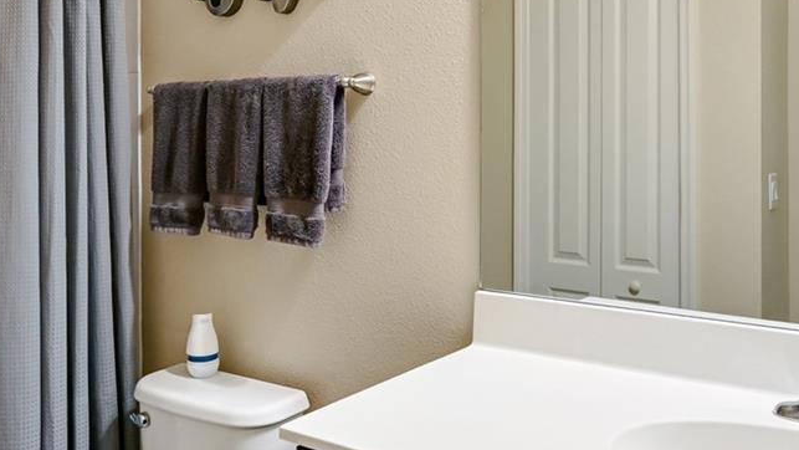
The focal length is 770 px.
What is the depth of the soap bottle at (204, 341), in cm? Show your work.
Edge pixels: (203, 313), (203, 378)
True span ≈ 15.5 cm
Span in pixels = 378 - 313 = 65 px
Distance = focal length × true span / span in pixels = 770 × 15.5 / 65 = 183.6 cm
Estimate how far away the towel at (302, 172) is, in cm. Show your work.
Edge pixels: (302, 76), (300, 245)
True span ≈ 36.3 cm
Span in pixels = √((302 - 300)² + (245 - 76)²) = 169 px
Distance = focal length × true span / span in pixels = 770 × 36.3 / 169 = 165.4 cm
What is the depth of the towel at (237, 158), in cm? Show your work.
Edge pixels: (235, 79), (233, 238)
True span ≈ 36.3 cm
Span in pixels = √((235 - 233)² + (238 - 79)²) = 159 px
Distance = focal length × true span / span in pixels = 770 × 36.3 / 159 = 175.8 cm
